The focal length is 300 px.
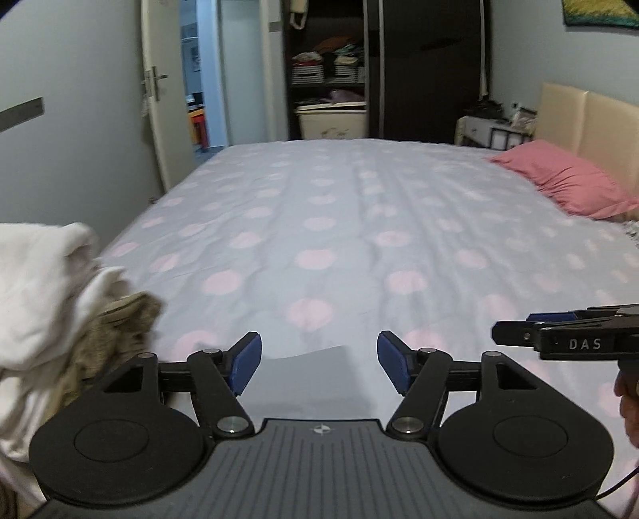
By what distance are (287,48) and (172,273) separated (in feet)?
7.613

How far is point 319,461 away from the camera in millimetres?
47

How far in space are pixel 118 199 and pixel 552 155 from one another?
7.707 feet

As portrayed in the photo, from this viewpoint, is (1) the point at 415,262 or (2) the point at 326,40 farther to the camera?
(2) the point at 326,40

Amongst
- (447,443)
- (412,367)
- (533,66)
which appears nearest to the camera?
(447,443)

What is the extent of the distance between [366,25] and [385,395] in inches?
101.39

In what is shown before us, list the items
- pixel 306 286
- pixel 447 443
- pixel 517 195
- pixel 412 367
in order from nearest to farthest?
pixel 447 443 < pixel 412 367 < pixel 306 286 < pixel 517 195

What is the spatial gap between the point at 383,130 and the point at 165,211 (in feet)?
6.715

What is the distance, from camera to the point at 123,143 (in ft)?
4.724

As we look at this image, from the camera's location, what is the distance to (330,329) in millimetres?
438

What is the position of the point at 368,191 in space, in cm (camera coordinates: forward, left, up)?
(87.6, -14.1, 23.3)

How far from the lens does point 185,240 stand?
0.673 m

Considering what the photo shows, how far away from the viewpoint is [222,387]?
0.255ft

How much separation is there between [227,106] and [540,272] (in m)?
3.609

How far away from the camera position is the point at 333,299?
1.612 ft

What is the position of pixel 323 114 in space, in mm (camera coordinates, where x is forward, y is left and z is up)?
(2358, -21, 1339)

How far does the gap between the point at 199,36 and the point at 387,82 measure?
7.744 feet

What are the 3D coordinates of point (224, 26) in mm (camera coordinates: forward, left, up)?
(2483, 1118, 2809)

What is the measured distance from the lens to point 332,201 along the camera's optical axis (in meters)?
0.817

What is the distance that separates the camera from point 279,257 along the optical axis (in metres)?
0.599

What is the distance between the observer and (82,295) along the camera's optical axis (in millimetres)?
200

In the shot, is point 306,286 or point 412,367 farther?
point 306,286

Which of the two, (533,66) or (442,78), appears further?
(442,78)
